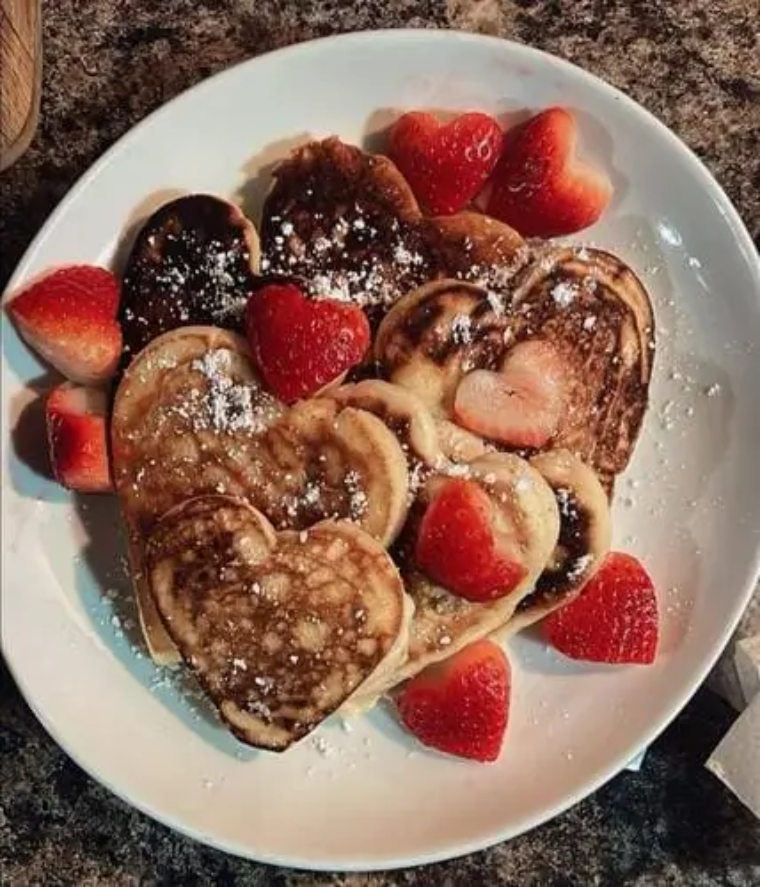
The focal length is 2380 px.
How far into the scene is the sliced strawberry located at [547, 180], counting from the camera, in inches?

Approx. 29.3in.

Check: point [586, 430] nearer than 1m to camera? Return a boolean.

True

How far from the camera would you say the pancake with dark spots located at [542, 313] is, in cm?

Approx. 75.0cm.

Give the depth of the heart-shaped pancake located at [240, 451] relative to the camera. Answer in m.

Approx. 0.742m.

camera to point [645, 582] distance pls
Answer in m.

Approx. 0.760m.

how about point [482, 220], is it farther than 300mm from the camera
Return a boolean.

True

